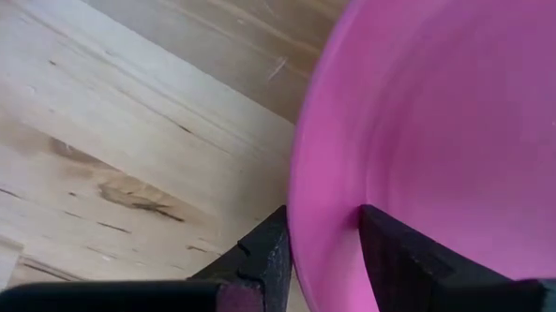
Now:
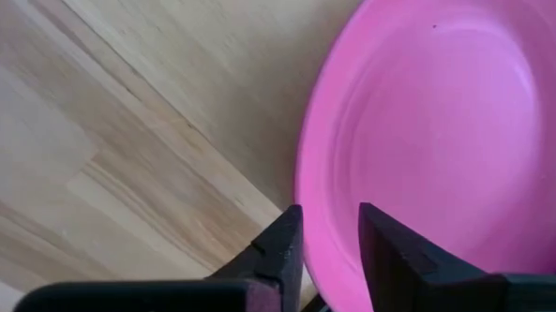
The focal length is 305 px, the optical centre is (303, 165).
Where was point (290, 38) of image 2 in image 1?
out of view
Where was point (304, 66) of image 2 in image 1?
out of view
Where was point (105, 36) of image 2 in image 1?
out of view
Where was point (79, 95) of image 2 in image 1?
out of view
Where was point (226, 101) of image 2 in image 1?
out of view
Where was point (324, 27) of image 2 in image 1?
out of view
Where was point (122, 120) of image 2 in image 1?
out of view
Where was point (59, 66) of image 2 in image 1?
out of view
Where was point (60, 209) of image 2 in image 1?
out of view
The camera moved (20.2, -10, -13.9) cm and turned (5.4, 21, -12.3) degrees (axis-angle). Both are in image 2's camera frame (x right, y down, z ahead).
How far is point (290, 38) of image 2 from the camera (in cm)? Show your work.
Same point in image 1: out of view, so can't triangulate
Depth by eye ≈ 26.7 cm
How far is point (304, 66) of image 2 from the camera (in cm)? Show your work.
Same point in image 1: out of view, so can't triangulate
Depth by eye ≈ 27.7 cm
